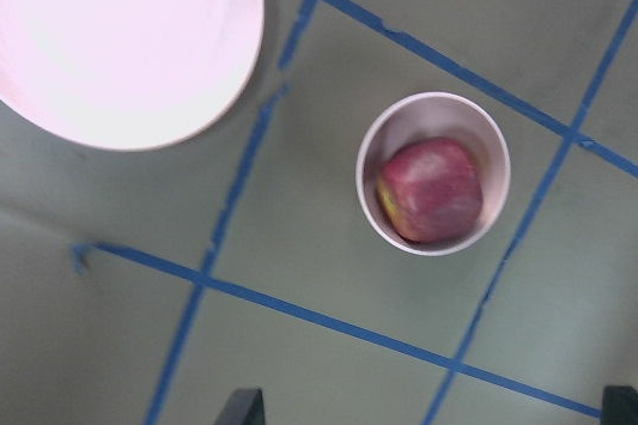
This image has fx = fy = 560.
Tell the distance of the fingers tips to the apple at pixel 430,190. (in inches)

~10.7 inches

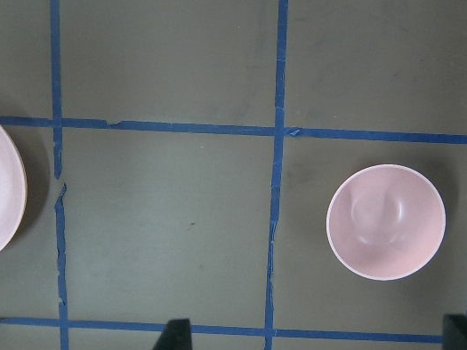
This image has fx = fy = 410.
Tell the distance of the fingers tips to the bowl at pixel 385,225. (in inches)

~12.4 inches

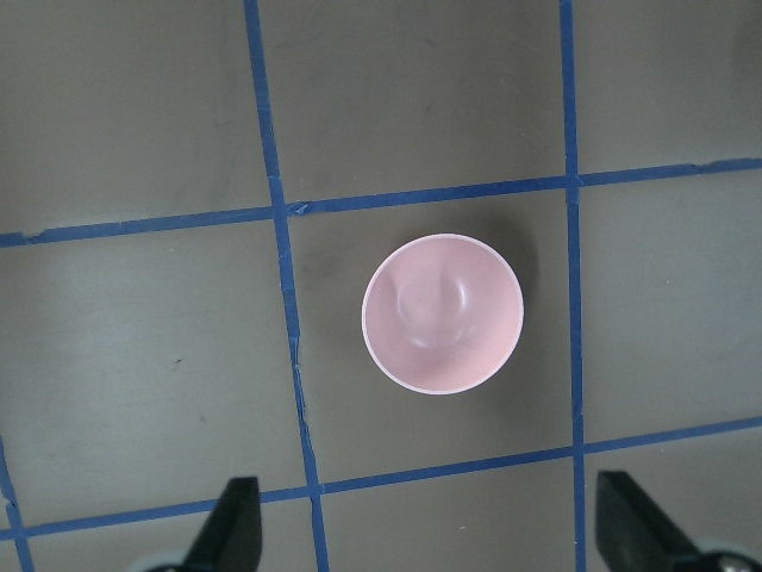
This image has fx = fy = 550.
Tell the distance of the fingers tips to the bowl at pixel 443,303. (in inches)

~11.4 inches

